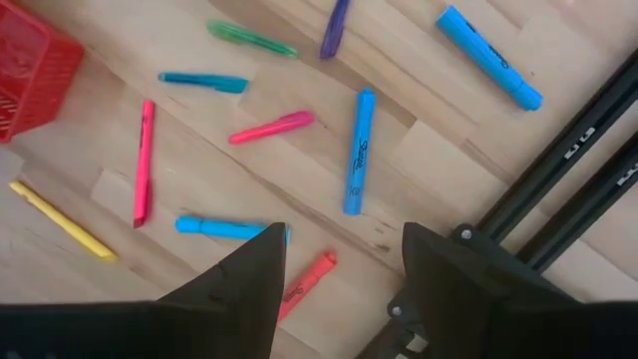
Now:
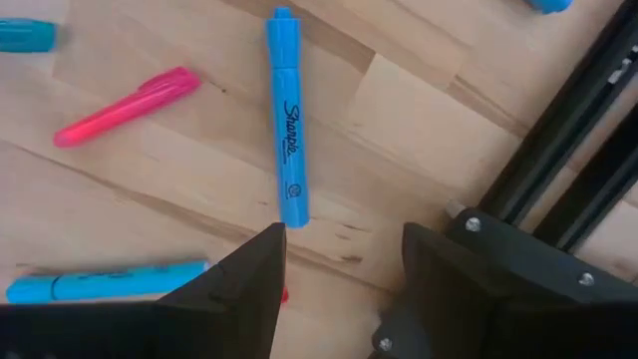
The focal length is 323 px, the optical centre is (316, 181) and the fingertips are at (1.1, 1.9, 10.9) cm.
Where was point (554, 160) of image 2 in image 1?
[528, 201]
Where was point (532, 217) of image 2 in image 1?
[514, 241]
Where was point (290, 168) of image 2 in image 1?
[355, 177]
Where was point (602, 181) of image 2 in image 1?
[564, 221]
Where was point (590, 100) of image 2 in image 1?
[552, 165]
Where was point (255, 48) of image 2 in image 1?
[349, 106]
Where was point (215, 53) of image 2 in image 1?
[325, 106]
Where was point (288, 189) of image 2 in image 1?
[352, 190]
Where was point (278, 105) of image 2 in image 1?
[355, 139]
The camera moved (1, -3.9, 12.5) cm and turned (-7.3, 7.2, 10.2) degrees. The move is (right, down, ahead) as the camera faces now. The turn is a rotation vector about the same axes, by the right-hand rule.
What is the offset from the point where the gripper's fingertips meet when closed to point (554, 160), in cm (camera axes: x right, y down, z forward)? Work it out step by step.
Same point in image 1: (528, 201)
Lens distortion: small
With the camera's turn undone = (528, 201) rotated by (7.3, -7.2, -10.2) degrees = (472, 128)
Shift in x = 472 - 554 = -82 px
Pixels from centre = 472 - 316 = 156 px
Depth = (focal length · move right - pixels from centre · move ahead) / shift = (323 · 1 - 156 · 12.5) / (-82) = (323 - 1950) / (-82) = -1627 / (-82) = 19.8 cm
Right of the camera ≈ 14.8 cm
Down from the camera ≈ -1.3 cm
Offset = (right, down, depth) - fingertips = (14.8, -1.3, 19.8) - (1.1, 1.9, 10.9) = (13.7, -3.2, 8.9) cm
Between the fingers? no
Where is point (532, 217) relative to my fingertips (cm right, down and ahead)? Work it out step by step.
Same point in image 1: (514, 241)
Lens distortion: small
With the camera's turn undone = (514, 241) rotated by (7.3, -7.2, -10.2) degrees = (464, 167)
Shift in x = 464 - 532 = -68 px
Pixels from centre = 464 - 316 = 148 px
Depth = (focal length · move right - pixels from centre · move ahead) / shift = (323 · 1 - 148 · 12.5) / (-68) = (323 - 1850) / (-68) = -1527 / (-68) = 22.5 cm
Right of the camera ≈ 15.3 cm
Down from the camera ≈ 2.6 cm
Offset = (right, down, depth) - fingertips = (15.3, 2.6, 22.5) - (1.1, 1.9, 10.9) = (14.2, 0.7, 11.6) cm
Between the fingers? no
